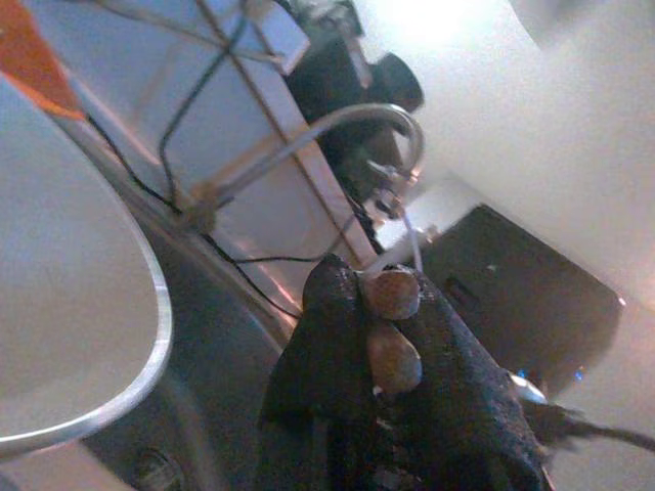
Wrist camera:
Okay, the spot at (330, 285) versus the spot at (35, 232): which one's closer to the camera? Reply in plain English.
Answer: The spot at (330, 285) is closest.
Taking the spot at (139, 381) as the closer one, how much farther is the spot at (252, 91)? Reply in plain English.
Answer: 39.9 cm farther.
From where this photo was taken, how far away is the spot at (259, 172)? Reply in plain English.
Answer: Roughly 56.8 cm.
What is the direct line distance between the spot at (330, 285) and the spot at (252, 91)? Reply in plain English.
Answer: About 49.9 cm.
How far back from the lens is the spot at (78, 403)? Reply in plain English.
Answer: Maybe 11.2 cm.
